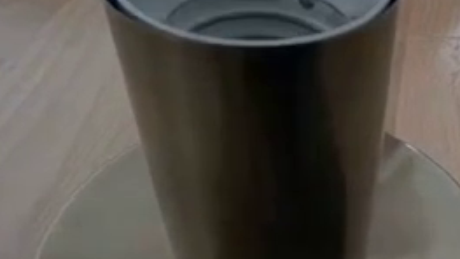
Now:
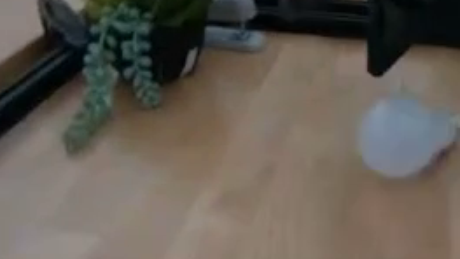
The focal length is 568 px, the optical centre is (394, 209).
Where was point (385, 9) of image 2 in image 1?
moved
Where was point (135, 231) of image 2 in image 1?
out of view
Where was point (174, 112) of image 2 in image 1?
out of view
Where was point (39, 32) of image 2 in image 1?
out of view
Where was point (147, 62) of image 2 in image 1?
out of view
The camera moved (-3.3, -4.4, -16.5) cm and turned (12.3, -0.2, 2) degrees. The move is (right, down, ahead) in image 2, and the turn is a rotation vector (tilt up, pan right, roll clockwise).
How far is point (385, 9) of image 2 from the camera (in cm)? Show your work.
Match in image 1: it moved, so can't triangulate
Depth by eye ≈ 37.2 cm
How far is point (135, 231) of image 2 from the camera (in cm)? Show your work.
Match in image 1: out of view, so can't triangulate
Depth by eye ≈ 34.4 cm
